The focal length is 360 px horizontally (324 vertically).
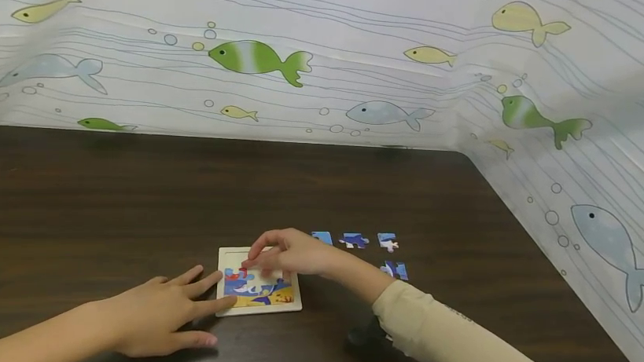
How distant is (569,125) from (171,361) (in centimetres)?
70.7

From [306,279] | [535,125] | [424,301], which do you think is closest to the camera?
[424,301]

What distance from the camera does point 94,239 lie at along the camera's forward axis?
0.53m

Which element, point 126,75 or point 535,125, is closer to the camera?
point 126,75

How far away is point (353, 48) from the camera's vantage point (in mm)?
582

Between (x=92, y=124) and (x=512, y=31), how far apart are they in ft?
2.56

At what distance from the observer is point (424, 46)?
0.59 metres

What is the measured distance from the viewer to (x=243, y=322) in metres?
0.48

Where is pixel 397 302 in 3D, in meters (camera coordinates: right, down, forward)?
(0.080, 0.143, 0.415)

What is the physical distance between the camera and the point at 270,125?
0.70 meters

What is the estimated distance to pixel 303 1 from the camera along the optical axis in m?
0.52

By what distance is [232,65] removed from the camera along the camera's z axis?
1.954ft

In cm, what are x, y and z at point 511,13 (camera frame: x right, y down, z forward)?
(32.1, -31.5, 59.9)

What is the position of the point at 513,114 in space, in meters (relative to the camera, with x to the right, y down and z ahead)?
(0.354, -0.138, 0.680)

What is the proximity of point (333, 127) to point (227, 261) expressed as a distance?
0.35 m

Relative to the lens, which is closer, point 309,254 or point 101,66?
point 309,254

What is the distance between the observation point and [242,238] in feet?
1.89

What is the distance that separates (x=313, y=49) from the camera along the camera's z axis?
58.5 centimetres

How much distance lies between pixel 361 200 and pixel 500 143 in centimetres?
32.2

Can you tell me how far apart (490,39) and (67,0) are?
0.66 m

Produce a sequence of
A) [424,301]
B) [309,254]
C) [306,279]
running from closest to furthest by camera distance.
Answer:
[424,301] → [309,254] → [306,279]

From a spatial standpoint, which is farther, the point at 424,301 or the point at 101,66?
the point at 101,66

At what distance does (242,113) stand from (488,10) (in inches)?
18.22
